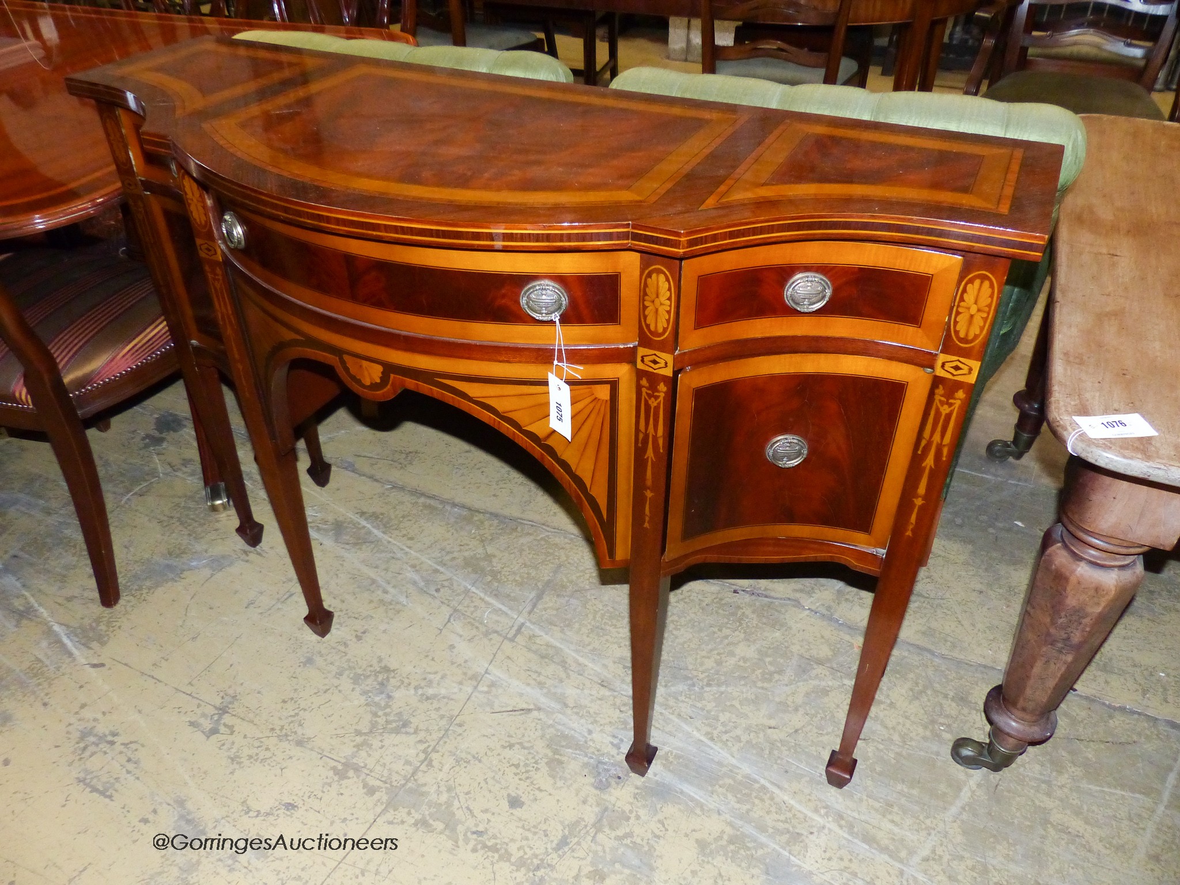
[request] Give the depth of the inlaid sideboard top near [566, 158] relative to the camera. Roughly is fine.
[reply] 145 cm
[request] Identify whichever of pixel [846, 321] and the chair leg near [85, 495] lies farther from the camera.
[reply] the chair leg near [85, 495]
[request] Determine whether pixel [672, 288] is positioned at a distance of less than 230 cm from the camera. Answer yes or no.
[reply] yes
